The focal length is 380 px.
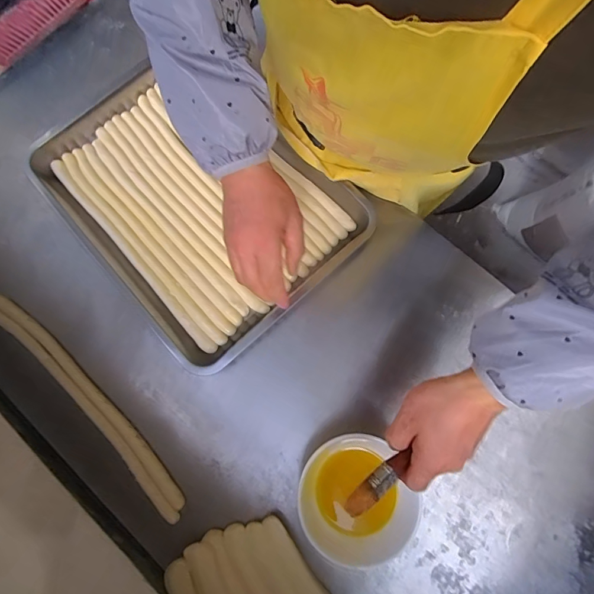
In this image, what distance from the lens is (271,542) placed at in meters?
0.494

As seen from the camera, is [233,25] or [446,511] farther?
[446,511]

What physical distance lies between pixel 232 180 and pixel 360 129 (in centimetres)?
13.7

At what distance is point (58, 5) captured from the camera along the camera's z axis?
65.8 cm

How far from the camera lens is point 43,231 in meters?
0.582

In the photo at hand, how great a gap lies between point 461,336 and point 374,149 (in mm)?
330

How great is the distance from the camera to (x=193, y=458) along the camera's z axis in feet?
1.712

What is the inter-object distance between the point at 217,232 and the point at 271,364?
21.7 cm

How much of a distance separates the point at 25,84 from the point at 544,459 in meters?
0.982

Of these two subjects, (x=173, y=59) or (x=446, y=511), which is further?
(x=446, y=511)

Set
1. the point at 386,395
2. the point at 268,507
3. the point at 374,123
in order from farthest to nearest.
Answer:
the point at 386,395 > the point at 268,507 > the point at 374,123

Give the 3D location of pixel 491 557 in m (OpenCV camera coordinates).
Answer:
(0.247, 0.332, 0.506)

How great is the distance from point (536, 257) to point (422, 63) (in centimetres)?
127.4

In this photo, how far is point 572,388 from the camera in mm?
325

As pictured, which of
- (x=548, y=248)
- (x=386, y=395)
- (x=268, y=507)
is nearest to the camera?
(x=268, y=507)

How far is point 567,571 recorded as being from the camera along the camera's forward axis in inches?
19.81

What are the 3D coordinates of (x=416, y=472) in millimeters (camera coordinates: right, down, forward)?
(119, 176, 394)

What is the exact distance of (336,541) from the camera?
0.461 m

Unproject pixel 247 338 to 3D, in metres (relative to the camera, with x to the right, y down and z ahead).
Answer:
(-0.068, 0.055, 0.513)

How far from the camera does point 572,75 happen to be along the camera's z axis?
0.192 m

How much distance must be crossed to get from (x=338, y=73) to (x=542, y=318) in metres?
0.263

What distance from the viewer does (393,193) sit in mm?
547

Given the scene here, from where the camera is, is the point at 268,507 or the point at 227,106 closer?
the point at 227,106
